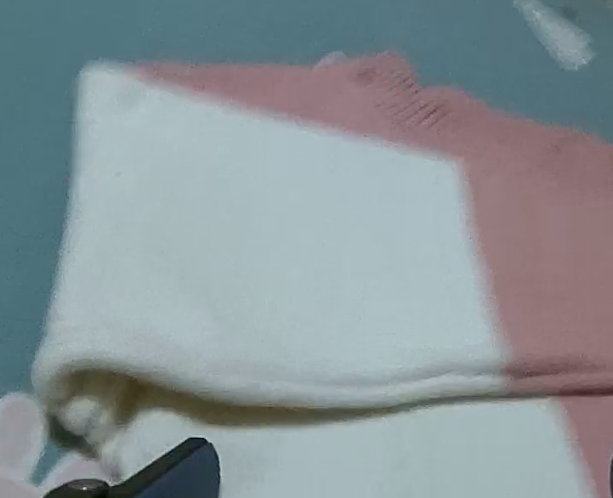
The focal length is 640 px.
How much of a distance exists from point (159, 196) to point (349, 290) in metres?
0.072

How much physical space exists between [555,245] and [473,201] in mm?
44

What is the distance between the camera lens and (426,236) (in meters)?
0.244

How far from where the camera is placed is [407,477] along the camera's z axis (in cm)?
17.4

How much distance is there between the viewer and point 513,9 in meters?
0.540

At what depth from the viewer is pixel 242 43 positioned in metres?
0.330

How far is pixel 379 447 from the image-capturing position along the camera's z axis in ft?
0.590

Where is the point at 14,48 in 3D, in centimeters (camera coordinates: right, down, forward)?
(-14.2, -9.6, 27.0)

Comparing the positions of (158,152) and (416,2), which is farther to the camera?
(416,2)

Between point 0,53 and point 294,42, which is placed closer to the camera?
point 0,53

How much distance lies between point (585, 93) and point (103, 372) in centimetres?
42.2

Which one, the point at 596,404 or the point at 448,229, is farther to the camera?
the point at 448,229

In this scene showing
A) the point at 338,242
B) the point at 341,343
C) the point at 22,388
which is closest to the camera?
the point at 22,388

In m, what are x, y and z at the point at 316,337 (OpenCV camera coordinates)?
(0.003, 0.027, 0.192)

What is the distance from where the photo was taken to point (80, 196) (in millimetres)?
199

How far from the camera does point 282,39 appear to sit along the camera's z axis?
0.345m

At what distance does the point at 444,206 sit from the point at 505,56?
0.238m

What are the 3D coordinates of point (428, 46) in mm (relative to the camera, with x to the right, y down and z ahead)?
(78, -136, 404)

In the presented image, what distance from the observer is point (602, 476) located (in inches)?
7.52

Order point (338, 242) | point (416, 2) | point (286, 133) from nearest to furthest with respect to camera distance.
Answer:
1. point (338, 242)
2. point (286, 133)
3. point (416, 2)

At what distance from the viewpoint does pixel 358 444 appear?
178mm

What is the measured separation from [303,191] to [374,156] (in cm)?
4.8

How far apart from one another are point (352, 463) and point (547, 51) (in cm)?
43.3
